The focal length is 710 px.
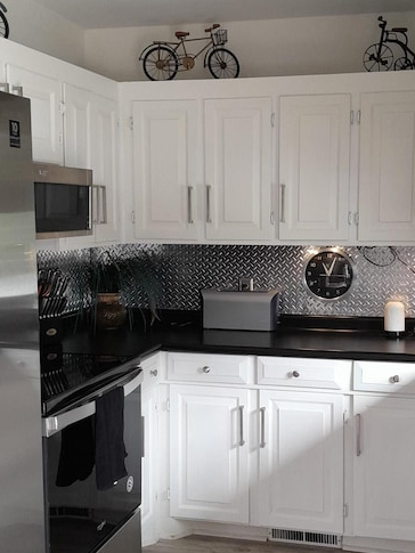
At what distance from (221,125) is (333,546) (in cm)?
209

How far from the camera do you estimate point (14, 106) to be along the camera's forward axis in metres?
1.82

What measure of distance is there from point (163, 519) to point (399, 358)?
1.36 meters

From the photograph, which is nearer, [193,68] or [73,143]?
[73,143]

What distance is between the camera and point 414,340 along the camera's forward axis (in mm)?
3327

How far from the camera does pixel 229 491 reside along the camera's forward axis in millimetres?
3305

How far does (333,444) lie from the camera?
315 cm

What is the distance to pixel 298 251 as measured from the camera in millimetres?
3771

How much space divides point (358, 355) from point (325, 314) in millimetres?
716

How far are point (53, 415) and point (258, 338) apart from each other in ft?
4.39

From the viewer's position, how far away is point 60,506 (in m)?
2.42

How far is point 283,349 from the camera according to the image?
3163 mm

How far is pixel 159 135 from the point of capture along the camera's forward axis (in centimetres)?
365

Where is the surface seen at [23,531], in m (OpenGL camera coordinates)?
(-0.48, -0.67, -1.90)

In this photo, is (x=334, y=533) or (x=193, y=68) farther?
(x=193, y=68)

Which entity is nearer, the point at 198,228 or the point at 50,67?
the point at 50,67

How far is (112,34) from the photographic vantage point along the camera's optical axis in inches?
158

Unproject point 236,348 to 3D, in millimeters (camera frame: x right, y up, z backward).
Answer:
(133, -326, -3208)

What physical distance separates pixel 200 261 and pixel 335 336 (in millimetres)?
934

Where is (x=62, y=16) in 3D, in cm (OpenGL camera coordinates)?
(-74, 133, -375)

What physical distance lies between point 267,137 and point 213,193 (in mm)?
384
